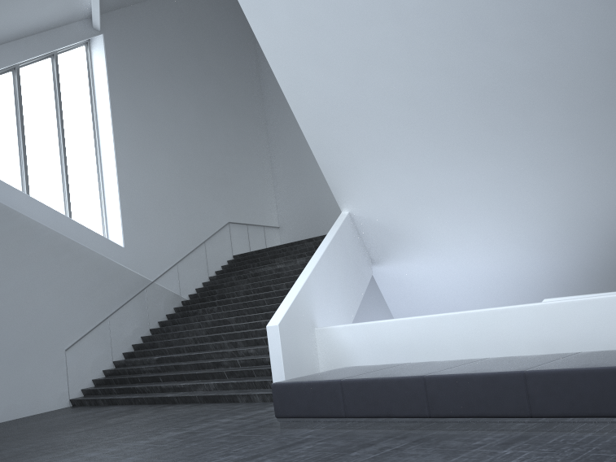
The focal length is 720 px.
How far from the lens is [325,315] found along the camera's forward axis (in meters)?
14.5

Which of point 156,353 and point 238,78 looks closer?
point 156,353

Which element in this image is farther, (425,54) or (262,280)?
(262,280)

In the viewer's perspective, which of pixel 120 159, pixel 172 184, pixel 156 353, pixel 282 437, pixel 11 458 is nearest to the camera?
pixel 282 437

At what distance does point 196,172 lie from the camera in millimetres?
22457

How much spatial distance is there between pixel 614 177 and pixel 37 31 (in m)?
13.3

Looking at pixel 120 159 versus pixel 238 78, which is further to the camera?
pixel 238 78

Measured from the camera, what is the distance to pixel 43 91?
18.1 m

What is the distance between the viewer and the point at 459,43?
37.6 ft

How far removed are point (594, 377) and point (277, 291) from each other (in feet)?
38.1

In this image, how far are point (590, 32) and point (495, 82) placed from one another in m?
1.92

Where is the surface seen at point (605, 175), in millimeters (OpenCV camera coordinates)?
(5078, -953, 12277)

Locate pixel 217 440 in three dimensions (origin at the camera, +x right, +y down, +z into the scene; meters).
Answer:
(-1.09, 2.53, 8.76)

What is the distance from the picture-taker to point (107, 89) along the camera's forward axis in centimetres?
1941

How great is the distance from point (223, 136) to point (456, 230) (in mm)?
10772

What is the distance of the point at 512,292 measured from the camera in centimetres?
1696

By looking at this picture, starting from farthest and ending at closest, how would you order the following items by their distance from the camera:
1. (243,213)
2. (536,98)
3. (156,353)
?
(243,213) → (156,353) → (536,98)

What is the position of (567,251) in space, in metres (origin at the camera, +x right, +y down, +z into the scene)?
(5.27, 0.42, 14.59)

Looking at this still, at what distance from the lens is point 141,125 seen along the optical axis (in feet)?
67.0

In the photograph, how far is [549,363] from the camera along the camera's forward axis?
7.14 meters

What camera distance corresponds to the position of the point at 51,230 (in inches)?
661

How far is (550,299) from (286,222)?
14730 millimetres

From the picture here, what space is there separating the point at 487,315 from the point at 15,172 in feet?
37.7
